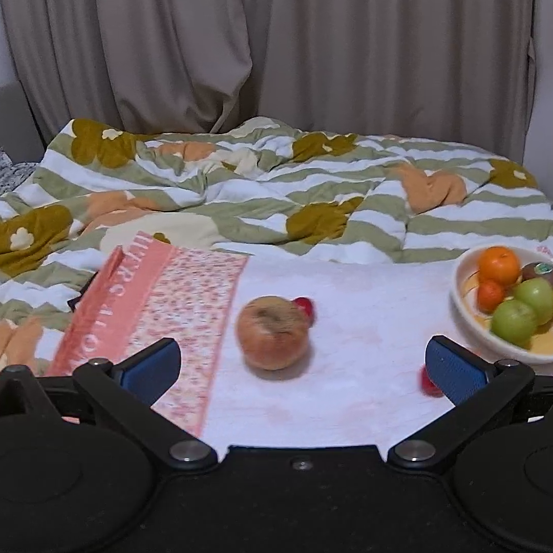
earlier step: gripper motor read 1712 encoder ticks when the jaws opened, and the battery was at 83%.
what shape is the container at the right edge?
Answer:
it's a rounded bowl, partly cut off by the edge of the photo.
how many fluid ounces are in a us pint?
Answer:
16 fluid ounces
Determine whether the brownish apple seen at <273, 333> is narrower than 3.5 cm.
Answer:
no
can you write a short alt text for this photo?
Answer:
a black gripper faces some fruit laid out on a cloth, with a patterned duvet and curtains behind.
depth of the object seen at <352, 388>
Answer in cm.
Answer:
roughly 35.0 cm
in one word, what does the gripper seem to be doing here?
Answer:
sorting
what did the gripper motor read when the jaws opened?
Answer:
1712 encoder ticks
